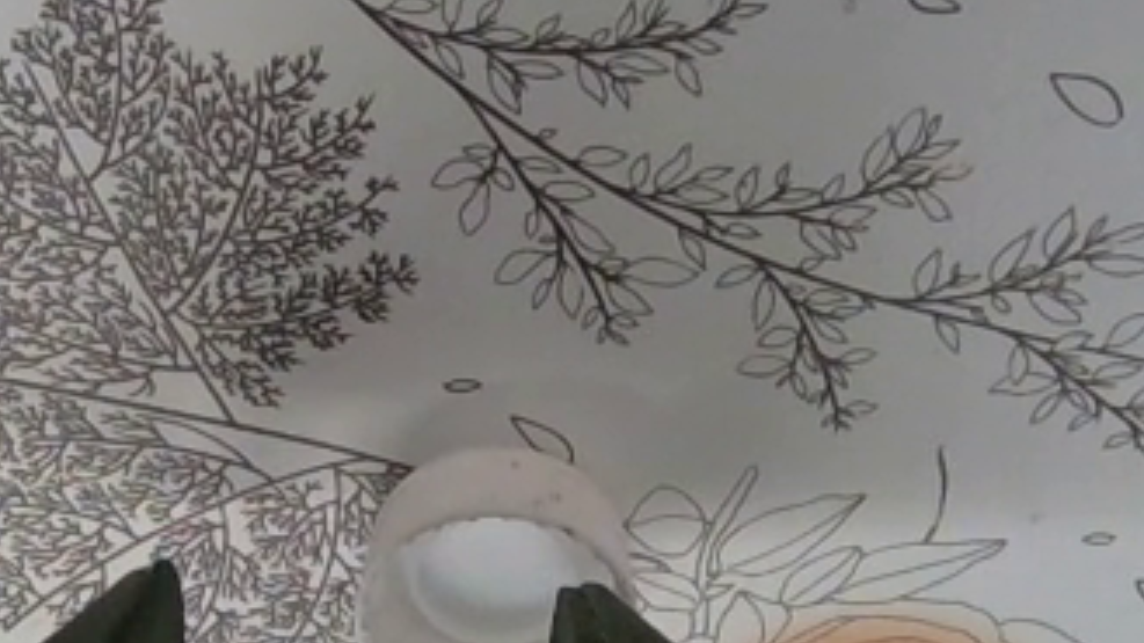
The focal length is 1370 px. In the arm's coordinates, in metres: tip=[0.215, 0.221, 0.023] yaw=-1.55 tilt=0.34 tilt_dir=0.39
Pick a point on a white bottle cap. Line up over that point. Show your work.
White bottle cap: pixel (495, 575)
Where the gripper would land: (372, 561)
Error right in the image ~ 0.014 m
Error up in the image ~ 0.001 m
Image right, in the arm's axes = (cos(yaw), sin(yaw)) = (cos(-1.55), sin(-1.55)) = (0.021, -1.000)
Image up, in the arm's axes = (-sin(yaw), cos(yaw)) = (1.000, 0.021)
Move = error right * image right + error up * image up = 0.014 * (0.021, -1.000) + 0.001 * (1.000, 0.021) = (0.001, -0.014) m
New position = tip + move = (0.215, 0.221) + (0.001, -0.014) = (0.216, 0.207) m
Distance to move = sqrt(0.001**2 + (-0.014)**2) = 0.014 m
Lined up to begin with (within 0.02 m)? 0.014 < 0.02, so yes
